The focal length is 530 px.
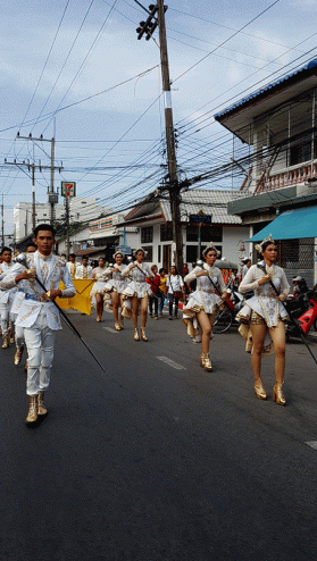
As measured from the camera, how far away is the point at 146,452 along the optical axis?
424cm

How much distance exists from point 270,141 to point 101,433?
16988 millimetres

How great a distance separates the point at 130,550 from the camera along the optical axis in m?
2.80

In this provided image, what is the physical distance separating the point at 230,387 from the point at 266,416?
1.29 metres

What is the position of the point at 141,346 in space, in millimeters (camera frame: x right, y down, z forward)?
(-319, 1244, 9847)

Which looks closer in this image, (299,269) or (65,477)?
(65,477)

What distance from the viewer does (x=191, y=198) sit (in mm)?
33057

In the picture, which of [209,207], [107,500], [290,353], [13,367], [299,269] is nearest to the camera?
[107,500]

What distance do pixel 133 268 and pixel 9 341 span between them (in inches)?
117

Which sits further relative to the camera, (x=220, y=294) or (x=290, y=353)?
(x=290, y=353)

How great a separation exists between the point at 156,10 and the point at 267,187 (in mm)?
7228

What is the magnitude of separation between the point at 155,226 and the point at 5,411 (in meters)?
28.2

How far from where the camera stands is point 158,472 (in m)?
3.83

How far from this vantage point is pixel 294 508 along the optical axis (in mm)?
3314

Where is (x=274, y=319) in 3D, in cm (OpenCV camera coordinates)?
(132, 45, 602)

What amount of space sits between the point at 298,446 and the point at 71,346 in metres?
6.01

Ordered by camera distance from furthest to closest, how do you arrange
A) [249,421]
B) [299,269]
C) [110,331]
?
1. [299,269]
2. [110,331]
3. [249,421]

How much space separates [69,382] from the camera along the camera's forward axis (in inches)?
265

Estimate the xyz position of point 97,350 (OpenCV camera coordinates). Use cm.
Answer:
(-109, 124, 935)

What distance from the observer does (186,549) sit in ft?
9.26

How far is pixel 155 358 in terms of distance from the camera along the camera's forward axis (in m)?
8.63

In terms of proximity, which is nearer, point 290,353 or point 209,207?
point 290,353

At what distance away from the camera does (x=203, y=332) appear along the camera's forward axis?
775 centimetres
